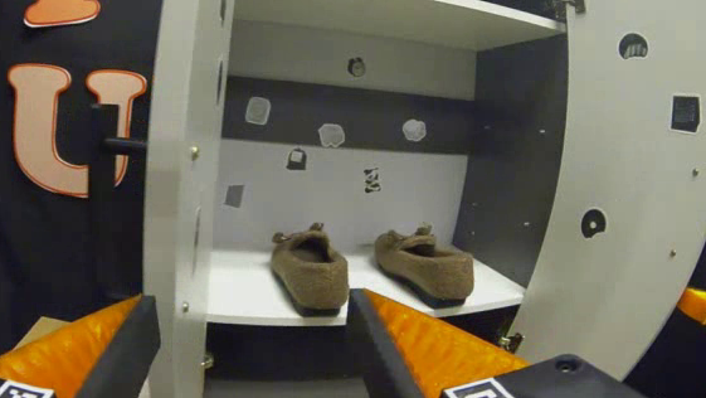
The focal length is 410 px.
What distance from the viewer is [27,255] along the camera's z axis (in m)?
0.71

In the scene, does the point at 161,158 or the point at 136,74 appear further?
the point at 136,74

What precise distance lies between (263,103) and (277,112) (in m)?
0.03

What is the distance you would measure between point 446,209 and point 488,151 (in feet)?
0.59

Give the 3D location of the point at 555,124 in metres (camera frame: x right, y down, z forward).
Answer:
(0.344, -0.118, 0.603)

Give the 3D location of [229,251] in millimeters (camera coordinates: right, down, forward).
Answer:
(-230, 119, 744)

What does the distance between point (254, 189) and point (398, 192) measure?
0.29 meters

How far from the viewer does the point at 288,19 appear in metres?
0.62

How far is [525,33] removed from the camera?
612 millimetres

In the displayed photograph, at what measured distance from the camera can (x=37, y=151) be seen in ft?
2.15

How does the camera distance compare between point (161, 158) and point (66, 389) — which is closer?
point (66, 389)

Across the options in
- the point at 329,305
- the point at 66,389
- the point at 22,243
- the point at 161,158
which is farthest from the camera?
the point at 22,243

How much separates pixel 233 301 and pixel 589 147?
1.881 ft

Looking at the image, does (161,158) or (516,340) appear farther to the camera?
(516,340)

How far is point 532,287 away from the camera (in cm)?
61.4

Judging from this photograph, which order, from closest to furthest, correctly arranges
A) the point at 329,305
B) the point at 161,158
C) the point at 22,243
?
1. the point at 161,158
2. the point at 329,305
3. the point at 22,243

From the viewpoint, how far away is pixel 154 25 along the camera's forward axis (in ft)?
2.24

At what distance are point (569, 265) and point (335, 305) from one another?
13.97 inches

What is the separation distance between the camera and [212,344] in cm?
70.4

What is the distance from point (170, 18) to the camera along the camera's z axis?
134 mm

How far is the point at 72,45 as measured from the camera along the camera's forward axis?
2.045 feet

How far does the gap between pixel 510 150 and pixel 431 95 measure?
21.4 centimetres

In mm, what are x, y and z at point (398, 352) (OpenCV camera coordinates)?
(17, 55, 120)
